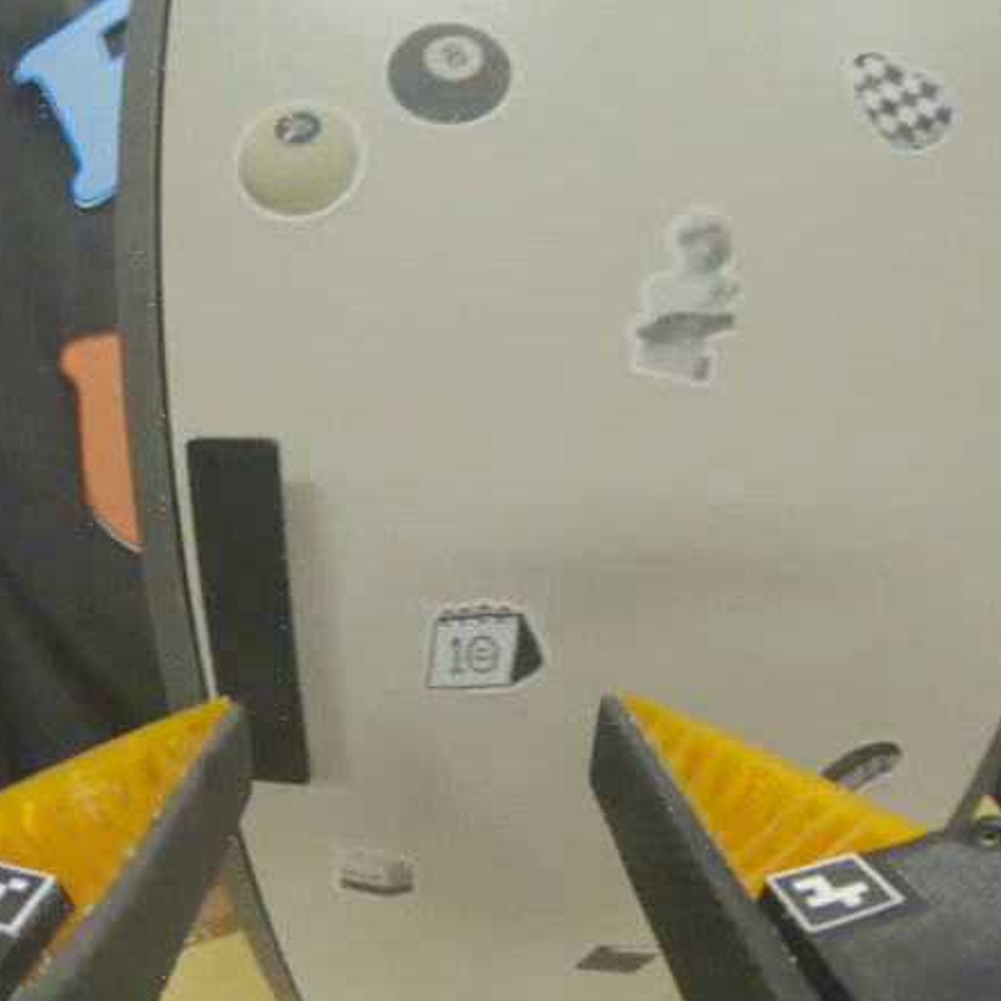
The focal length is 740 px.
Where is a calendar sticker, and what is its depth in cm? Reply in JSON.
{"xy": [481, 646], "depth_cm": 26.6}
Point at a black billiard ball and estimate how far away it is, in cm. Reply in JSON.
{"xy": [447, 75], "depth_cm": 22.7}
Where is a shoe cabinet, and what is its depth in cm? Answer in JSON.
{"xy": [608, 392], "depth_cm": 24.1}
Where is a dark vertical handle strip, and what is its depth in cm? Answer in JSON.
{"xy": [247, 610], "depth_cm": 26.3}
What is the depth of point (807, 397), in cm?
23.0
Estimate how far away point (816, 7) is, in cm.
19.8
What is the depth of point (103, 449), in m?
0.942
